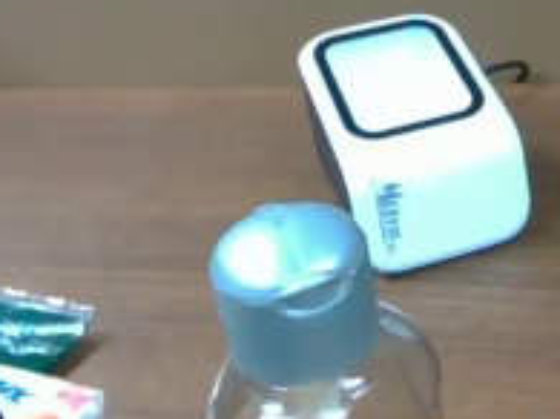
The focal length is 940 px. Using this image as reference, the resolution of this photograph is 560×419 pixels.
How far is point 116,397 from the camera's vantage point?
0.421m

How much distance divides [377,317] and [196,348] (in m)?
0.256

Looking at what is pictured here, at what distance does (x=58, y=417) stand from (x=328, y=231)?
9.7 cm

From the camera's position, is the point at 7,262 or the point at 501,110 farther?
the point at 7,262

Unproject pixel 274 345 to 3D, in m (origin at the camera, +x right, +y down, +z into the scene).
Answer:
(0.000, 0.026, 0.184)

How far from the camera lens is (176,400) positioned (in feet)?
1.353

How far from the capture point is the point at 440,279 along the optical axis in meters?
0.446

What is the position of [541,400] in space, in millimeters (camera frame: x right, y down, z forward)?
(103, 76, 363)

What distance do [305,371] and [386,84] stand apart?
1.000 ft

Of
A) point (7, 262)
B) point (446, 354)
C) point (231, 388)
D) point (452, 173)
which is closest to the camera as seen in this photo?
point (231, 388)

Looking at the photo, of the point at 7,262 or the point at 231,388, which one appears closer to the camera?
the point at 231,388

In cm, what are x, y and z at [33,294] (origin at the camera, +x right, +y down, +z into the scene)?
(-12.1, 4.1, 51.0)

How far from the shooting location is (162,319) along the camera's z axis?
46.5 cm

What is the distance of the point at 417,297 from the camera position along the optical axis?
438 millimetres

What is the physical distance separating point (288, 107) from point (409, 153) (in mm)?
228

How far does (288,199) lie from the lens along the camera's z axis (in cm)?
54.1

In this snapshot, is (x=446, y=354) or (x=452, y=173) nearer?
(x=446, y=354)

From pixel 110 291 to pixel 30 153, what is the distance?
201mm

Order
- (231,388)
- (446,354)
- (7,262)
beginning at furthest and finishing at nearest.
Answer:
(7,262) → (446,354) → (231,388)

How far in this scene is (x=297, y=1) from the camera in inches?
25.55

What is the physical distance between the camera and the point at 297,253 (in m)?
0.181

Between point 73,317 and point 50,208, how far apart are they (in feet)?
0.431

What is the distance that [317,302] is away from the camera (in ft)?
0.588
